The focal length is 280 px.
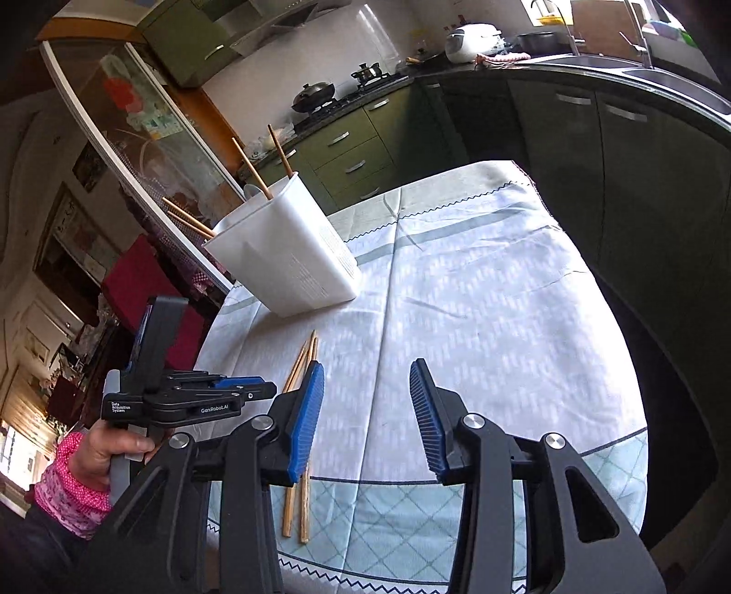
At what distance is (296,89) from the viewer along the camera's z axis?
1639 mm

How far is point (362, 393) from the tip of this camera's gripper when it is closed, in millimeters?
132

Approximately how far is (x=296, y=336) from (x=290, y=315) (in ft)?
0.15

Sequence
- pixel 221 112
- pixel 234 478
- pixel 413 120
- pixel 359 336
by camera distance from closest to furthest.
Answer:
pixel 234 478
pixel 359 336
pixel 413 120
pixel 221 112

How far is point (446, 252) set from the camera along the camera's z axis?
1.033ft

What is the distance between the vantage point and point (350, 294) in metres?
0.34

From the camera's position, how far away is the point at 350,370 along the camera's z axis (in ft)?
0.91

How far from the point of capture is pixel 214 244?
0.951 feet

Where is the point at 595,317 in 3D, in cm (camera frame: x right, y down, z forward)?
(19.6, 1.3, 17.8)

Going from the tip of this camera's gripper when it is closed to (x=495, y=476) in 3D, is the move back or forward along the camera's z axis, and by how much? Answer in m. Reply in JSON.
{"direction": "back", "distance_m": 0.075}

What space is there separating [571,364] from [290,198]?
0.936 feet

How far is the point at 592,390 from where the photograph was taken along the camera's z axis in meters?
0.15

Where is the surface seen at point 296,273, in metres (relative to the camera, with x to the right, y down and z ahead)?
(-0.076, -0.033, 0.315)

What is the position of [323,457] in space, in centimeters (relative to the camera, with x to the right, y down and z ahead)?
(-3.6, 14.1, 22.6)

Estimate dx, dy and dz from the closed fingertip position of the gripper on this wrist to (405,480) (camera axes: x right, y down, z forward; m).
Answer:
(0.031, 0.099, 0.051)

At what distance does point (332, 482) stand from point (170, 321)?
0.19 meters

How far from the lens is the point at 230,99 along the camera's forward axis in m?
1.57

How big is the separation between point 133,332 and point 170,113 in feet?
4.03

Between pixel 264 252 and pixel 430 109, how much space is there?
1707 millimetres

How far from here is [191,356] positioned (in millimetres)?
1093

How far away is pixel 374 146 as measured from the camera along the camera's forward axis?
5.175ft

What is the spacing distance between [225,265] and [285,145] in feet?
4.95

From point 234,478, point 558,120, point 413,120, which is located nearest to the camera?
point 234,478

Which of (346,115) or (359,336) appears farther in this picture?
(346,115)

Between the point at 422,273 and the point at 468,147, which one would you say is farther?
the point at 468,147

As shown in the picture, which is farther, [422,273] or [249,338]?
[249,338]

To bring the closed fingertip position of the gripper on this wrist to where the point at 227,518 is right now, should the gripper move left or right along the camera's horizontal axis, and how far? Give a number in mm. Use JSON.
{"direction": "left", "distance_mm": 30}
